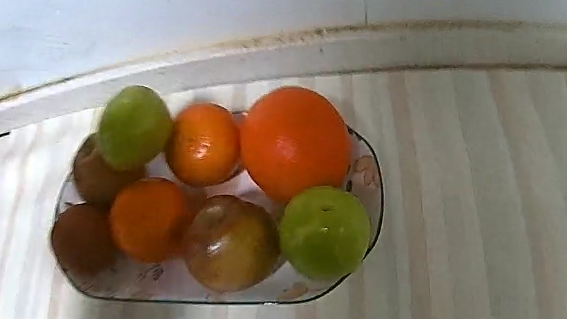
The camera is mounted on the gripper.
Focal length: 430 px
What's the range from the camera to the large orange @ (296, 146)? Use a full sentence. The depth of the large orange @ (296, 146) is 27.1 cm.
I need the width of the green apple @ (323, 226). Use a full sentence. Side to side, the width of the green apple @ (323, 226) is about 5.3 cm.
The large orange @ (296, 146) from the green apple @ (323, 226), distance? Use a full sentence. Measured point to point, the large orange @ (296, 146) and the green apple @ (323, 226) are 6.0 cm apart.
